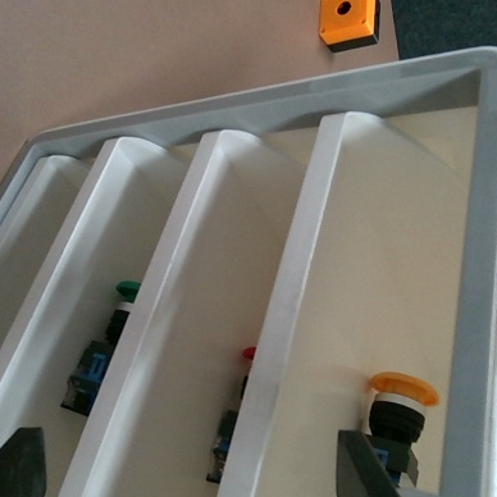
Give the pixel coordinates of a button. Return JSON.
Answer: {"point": [400, 407]}
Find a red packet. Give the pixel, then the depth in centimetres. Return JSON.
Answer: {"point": null, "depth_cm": null}
